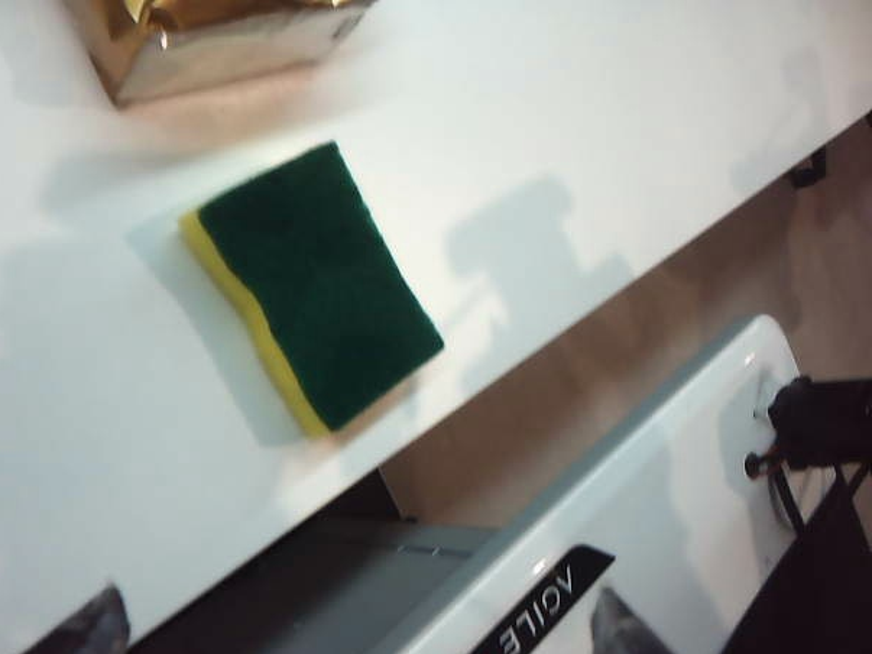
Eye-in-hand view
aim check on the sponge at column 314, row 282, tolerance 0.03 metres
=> No
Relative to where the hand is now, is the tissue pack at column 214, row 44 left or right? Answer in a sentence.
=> With respect to the fingers, the tissue pack at column 214, row 44 is located on the left.
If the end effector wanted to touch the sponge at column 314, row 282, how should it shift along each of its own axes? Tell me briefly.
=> It's 0.036 metres left, 0.027 metres down and 0.182 metres forward.
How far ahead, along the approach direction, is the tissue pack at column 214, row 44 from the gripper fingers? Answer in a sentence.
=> The along-axis distance from the fingertips to the tissue pack at column 214, row 44 works out to 0.195 metres.
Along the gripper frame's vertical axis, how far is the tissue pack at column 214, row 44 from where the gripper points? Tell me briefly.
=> It's 0.060 metres up in the gripper's frame.
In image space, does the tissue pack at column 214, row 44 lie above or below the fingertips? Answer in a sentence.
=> In the photo, the tissue pack at column 214, row 44 is above the fingertips.
